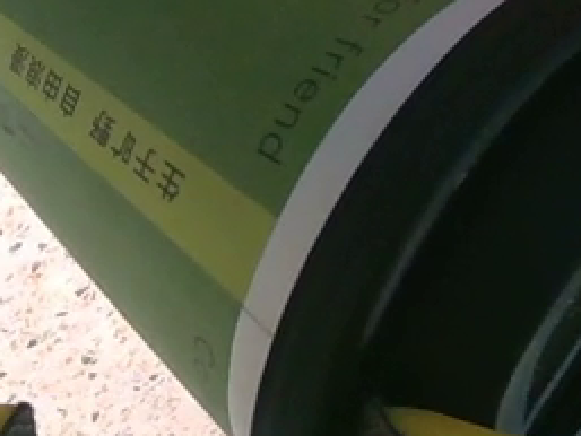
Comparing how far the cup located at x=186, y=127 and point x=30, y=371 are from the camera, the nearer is the cup located at x=186, y=127.
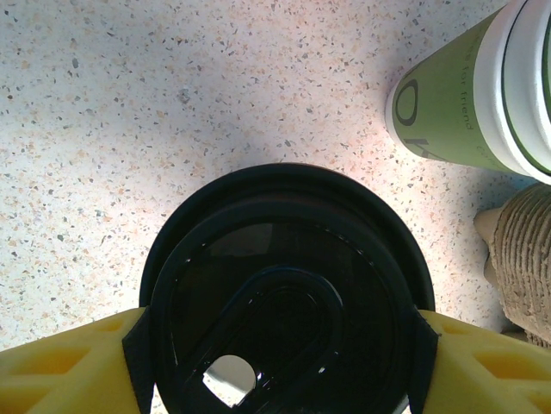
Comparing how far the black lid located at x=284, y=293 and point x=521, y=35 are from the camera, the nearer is the black lid located at x=284, y=293.
